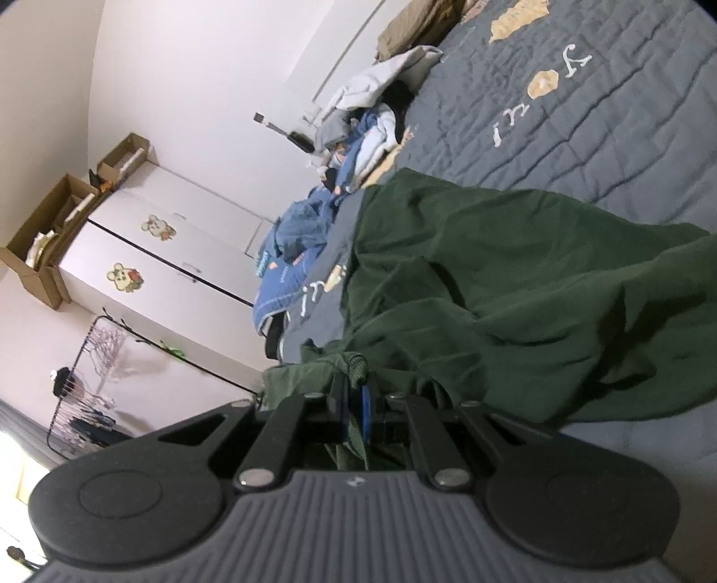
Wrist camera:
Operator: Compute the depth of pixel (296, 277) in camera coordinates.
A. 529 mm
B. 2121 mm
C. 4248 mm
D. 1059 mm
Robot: D
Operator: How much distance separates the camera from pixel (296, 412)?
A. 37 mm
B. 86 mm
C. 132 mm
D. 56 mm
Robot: B
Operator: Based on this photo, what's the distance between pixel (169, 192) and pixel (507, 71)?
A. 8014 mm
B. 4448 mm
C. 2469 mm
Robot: C
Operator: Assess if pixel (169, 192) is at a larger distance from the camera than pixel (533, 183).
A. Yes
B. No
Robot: A
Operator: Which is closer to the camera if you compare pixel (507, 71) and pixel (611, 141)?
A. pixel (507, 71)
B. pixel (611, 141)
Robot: B
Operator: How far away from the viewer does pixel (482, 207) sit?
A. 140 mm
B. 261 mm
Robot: B
